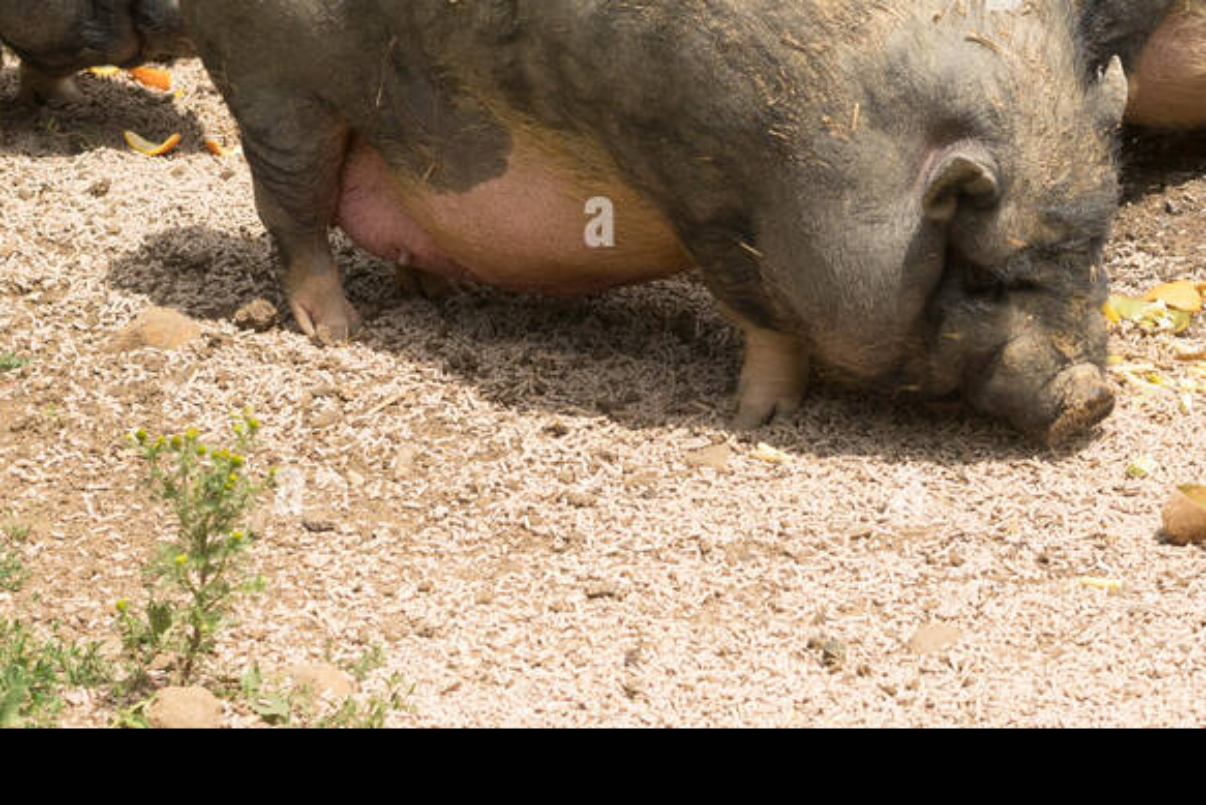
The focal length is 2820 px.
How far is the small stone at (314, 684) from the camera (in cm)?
466.2
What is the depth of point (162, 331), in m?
6.03
